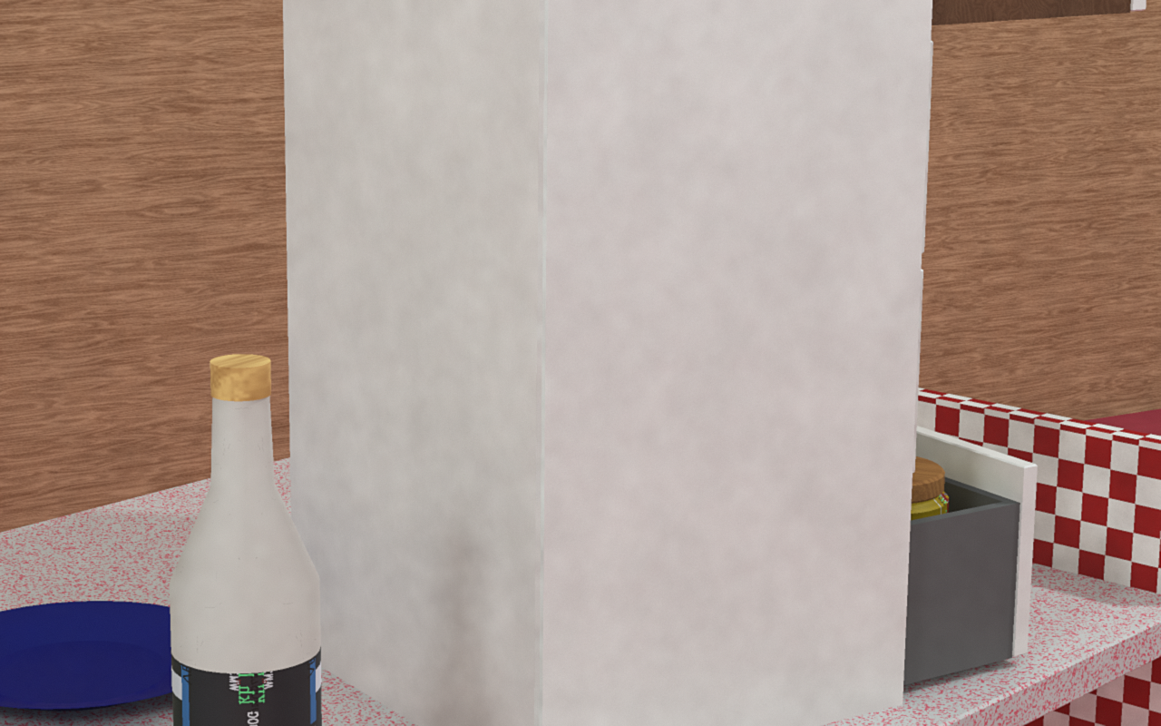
How far into the scene is the bottle near x=244, y=578, counting from the camera, in meters? Just the number. -> 1.27
Camera distance of the plate near x=83, y=654, in meters? Just the number. -> 1.72
Between the plate near x=83, y=654 and the bottle near x=244, y=578, what's the distance, in meters? Just the number. -> 0.49
How much deeper does the point at x=84, y=630 sit in the image than the point at x=262, y=676, in meters? Just the number. -> 0.48
